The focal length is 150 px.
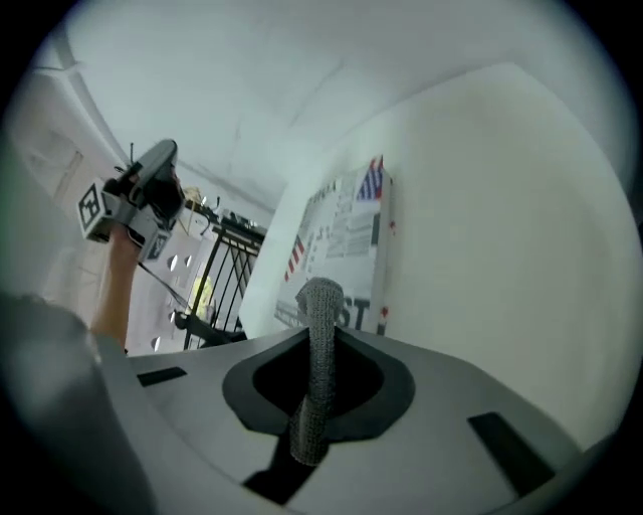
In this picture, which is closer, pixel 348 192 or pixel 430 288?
pixel 430 288

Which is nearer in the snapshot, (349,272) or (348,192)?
(349,272)

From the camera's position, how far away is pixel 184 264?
3589 millimetres

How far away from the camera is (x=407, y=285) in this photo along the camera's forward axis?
0.126m

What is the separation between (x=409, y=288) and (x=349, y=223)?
0.093 meters

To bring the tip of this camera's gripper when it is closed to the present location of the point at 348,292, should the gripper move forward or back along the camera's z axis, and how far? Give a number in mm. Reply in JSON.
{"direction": "forward", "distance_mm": 30}

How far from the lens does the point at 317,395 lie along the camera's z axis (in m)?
0.072

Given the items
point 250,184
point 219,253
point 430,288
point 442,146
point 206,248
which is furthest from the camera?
point 206,248

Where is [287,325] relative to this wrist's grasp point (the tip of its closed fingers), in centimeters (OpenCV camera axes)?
(-3.8, 4.2, 8.3)

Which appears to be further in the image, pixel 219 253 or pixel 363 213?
pixel 219 253

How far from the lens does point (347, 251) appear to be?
0.515 feet

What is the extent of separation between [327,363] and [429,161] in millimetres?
228

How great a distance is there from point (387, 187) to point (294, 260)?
0.169 metres

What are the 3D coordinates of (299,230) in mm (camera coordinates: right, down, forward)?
(-39, -42, 269)

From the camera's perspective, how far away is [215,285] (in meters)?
2.566

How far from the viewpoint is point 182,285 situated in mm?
3517

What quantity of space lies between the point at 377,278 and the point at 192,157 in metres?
1.043

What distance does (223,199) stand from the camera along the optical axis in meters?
1.043

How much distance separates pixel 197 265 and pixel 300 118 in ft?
16.721

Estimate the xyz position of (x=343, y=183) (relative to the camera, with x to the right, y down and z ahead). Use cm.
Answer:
(3.1, -10.4, 21.0)

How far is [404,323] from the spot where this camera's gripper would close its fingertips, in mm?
79

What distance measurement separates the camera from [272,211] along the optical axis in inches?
40.24

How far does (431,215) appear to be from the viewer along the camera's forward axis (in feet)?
0.419

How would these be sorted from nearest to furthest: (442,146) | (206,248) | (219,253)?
(442,146)
(219,253)
(206,248)

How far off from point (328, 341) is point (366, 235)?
3.93 inches

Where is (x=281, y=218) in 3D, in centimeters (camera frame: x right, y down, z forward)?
(-13.9, -12.4, 51.3)

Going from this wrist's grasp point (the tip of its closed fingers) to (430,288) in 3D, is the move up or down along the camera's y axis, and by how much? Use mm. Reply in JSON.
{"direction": "up", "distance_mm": 25}
